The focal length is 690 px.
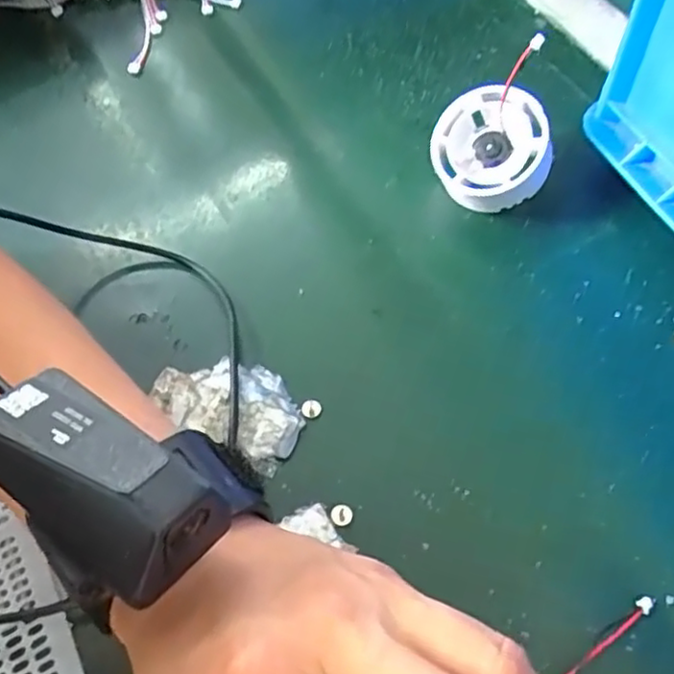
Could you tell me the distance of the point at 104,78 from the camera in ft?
1.347

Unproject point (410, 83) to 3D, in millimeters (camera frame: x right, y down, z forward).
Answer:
(43, -148, 401)

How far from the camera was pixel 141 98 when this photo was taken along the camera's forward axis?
41.0cm

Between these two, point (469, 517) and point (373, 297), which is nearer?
point (469, 517)

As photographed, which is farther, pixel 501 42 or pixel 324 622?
pixel 501 42

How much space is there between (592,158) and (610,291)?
0.234 feet

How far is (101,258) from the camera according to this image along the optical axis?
33.3 cm

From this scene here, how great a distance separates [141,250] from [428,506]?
18.1 cm

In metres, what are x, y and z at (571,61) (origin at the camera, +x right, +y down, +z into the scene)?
(0.135, -0.158, 0.394)

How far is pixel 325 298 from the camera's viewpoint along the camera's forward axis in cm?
34.8

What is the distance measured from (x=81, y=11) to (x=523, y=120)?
30.3cm

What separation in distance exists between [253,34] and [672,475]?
35.5 centimetres

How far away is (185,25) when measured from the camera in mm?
436

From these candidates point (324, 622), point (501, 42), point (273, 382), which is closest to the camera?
point (324, 622)

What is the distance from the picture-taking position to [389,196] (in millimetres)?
359

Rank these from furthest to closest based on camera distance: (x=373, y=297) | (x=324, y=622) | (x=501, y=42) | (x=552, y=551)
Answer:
(x=501, y=42) → (x=373, y=297) → (x=552, y=551) → (x=324, y=622)

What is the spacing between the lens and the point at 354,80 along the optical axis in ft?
1.379

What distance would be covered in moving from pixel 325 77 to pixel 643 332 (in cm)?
24.2

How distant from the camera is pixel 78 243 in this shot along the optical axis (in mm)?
327

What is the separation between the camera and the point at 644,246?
329 millimetres

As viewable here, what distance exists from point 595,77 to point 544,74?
28 millimetres

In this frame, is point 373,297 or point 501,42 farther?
point 501,42

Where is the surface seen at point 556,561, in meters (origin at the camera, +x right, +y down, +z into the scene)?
(0.081, 0.083, 0.255)
